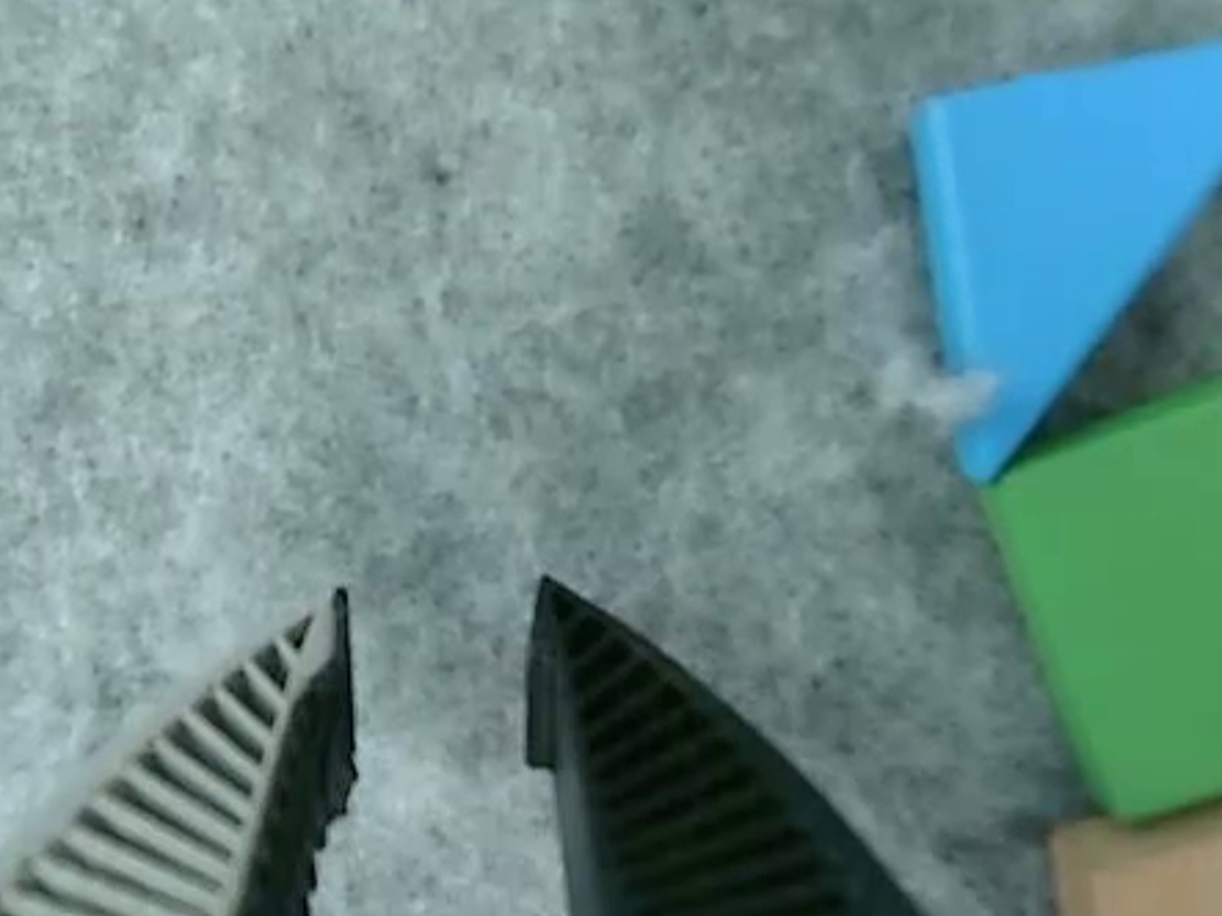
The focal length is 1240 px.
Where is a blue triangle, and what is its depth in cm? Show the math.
Pixel: (1074, 213)
Opposite edges: (949, 94), (1162, 260)
Apparent size = √((1162 - 949)² + (260 - 94)²) = 270 px
Actual size ≈ 2.3 cm
Depth = focal length × actual size / apparent size = 1240 × 2.3 / 270 = 10.6 cm
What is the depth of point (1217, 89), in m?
0.104
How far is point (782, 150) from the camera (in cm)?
11.8
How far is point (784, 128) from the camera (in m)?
0.118
